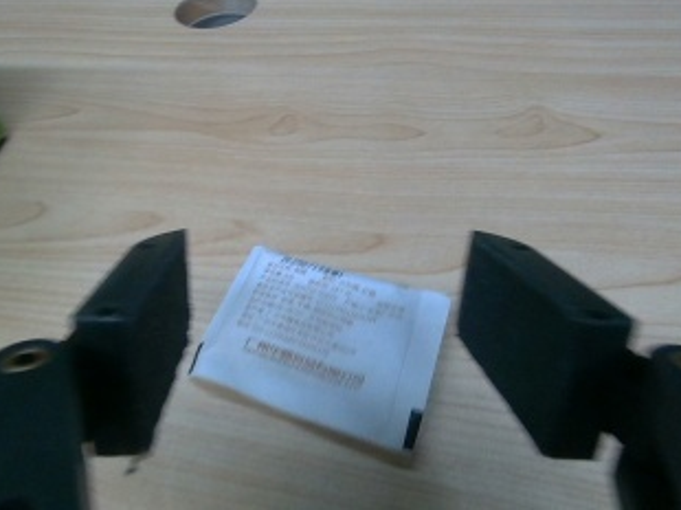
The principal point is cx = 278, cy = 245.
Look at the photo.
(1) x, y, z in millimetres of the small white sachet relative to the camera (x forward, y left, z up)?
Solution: [140, -13, -27]
